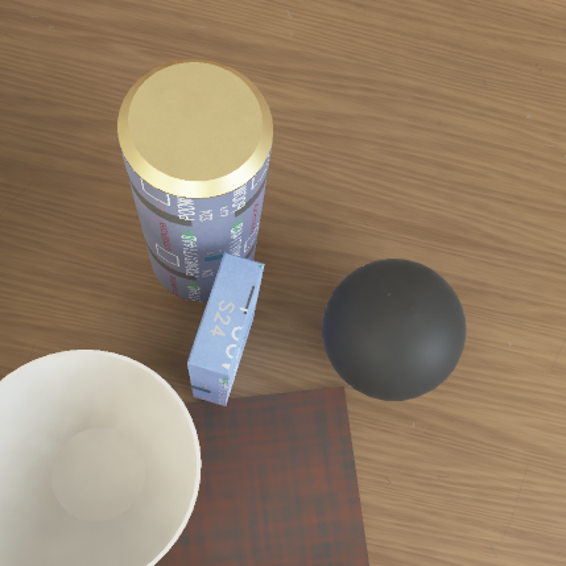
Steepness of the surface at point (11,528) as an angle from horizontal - 60°
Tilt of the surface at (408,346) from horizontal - 25°
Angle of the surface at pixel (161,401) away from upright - 21°
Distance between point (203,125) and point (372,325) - 11 centimetres
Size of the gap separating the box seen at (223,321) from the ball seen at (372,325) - 3 centimetres
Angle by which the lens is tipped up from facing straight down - 18°
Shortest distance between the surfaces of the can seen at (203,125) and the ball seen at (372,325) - 4 centimetres
